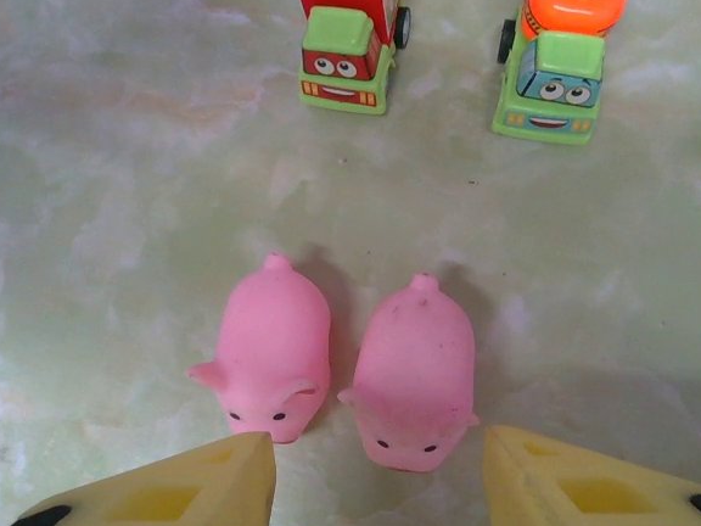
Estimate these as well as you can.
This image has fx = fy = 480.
Input: Find the difference in distance from the camera, the pale green marbled tabletop at (124, 156) versus the spot at (624, 123). Reply in plain English.
Output: Subtracting the depth of the spot at (624, 123) from that of the pale green marbled tabletop at (124, 156) gives 0.031 meters.
Input: How far back from the lens is the spot at (578, 4)? Reply in plain English.
Output: Judging by eye, the spot at (578, 4) is 0.121 meters from the camera.
Input: How far from the camera would you say the spot at (461, 315) is? Reply in plain English.
Output: From the viewpoint of this photo, the spot at (461, 315) is 0.120 meters away.
Input: The spot at (0, 128) — depth? Reply in plain English.
Output: From where the picture was taken, the spot at (0, 128) is about 0.191 meters away.
Input: is the spot at (274, 88) closer than 0.1 meters to the camera
Output: No.
Input: Let me check the distance from the spot at (578, 4) to the pale green marbled tabletop at (124, 156). Reply in plain English.
Output: As the crow flies, the spot at (578, 4) to the pale green marbled tabletop at (124, 156) is 0.155 meters.
